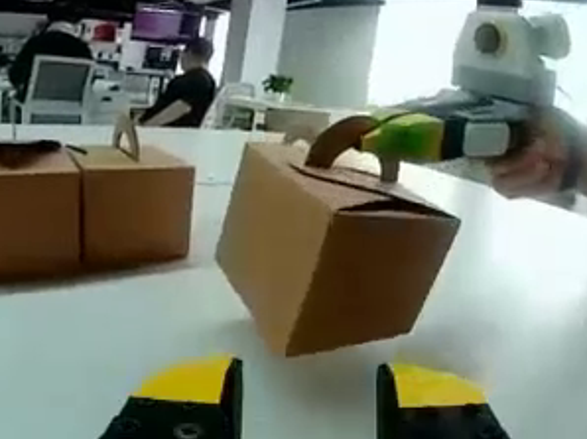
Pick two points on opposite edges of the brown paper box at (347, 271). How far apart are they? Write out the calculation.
Real size ~ 12.4 cm
Endpoints: (223, 227), (425, 300)
Apparent size = sqrt((425 - 223)**2 + (300 - 227)**2) = 215 px
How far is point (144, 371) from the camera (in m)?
0.20
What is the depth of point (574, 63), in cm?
371.9
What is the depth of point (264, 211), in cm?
21.4
